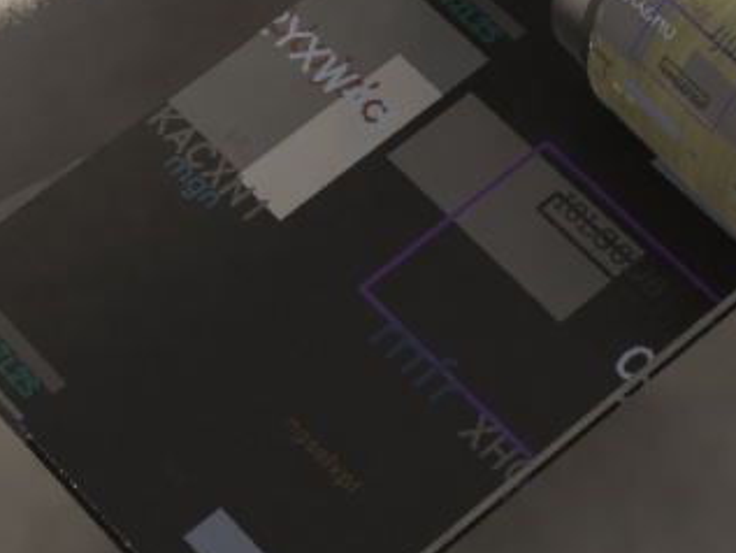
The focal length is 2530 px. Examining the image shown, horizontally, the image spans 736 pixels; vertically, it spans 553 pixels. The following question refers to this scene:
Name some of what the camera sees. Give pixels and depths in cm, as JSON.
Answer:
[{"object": "book", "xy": [342, 291], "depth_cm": 62.8}]

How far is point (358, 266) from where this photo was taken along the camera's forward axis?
2.071 ft

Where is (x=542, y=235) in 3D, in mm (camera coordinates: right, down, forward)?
(43, -10, 635)

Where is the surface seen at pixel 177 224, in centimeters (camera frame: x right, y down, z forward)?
(-4.8, -1.3, 63.7)

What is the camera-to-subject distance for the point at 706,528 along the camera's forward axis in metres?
0.679

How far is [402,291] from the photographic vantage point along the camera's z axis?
0.628m

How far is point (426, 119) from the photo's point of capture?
25.65 inches

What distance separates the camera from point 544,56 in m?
0.660

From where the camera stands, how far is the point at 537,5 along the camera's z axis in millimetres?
668

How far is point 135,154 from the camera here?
647mm

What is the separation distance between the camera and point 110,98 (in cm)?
73.0
